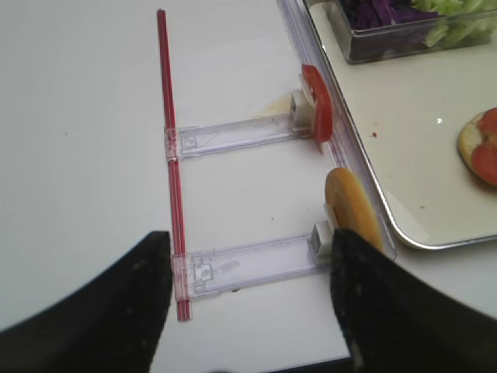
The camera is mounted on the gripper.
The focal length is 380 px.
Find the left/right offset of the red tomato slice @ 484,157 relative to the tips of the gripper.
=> 0.216 metres right
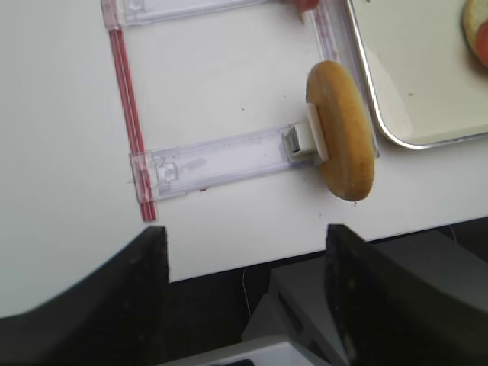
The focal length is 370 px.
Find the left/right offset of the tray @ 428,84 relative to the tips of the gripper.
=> 0.151 metres right
